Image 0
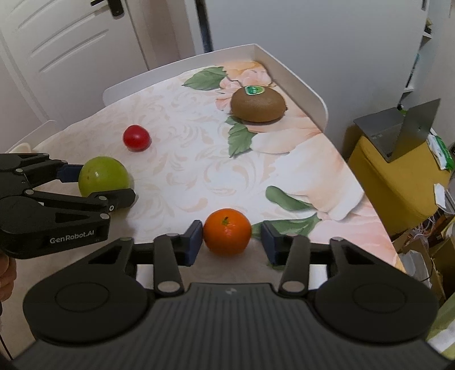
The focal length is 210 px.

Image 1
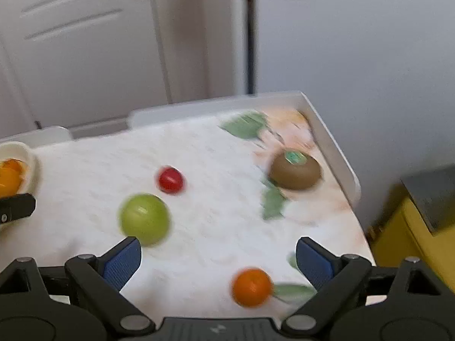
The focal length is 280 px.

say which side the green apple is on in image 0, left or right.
left
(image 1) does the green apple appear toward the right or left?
left
